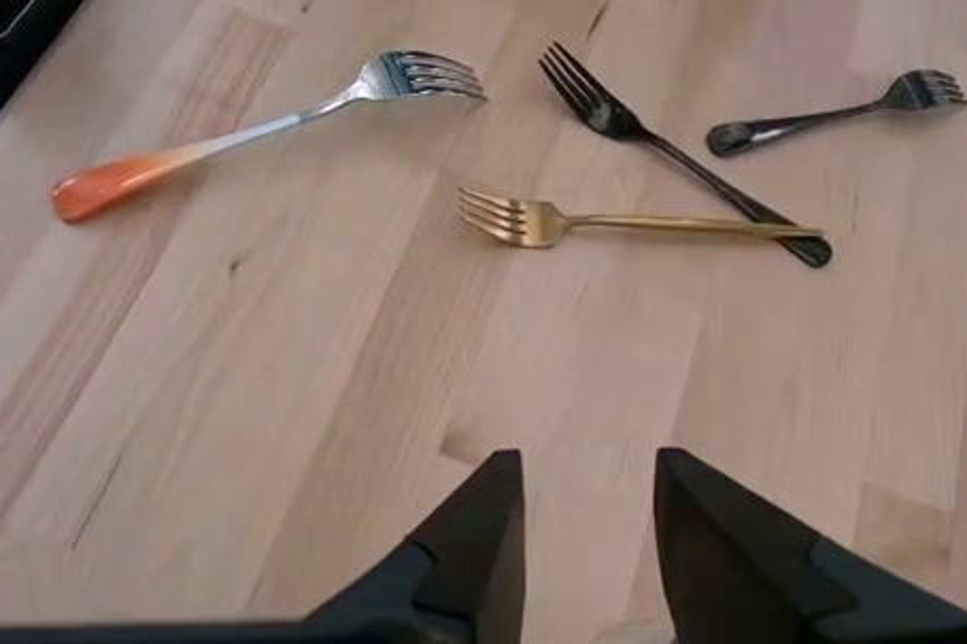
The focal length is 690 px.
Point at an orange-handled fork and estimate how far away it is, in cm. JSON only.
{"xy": [404, 73], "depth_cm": 31.5}
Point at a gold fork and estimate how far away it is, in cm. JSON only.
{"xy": [523, 222], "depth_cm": 32.6}
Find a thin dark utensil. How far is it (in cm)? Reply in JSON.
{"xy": [925, 92], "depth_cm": 38.4}
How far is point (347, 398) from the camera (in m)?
0.290
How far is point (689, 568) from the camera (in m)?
0.087
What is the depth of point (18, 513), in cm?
25.6
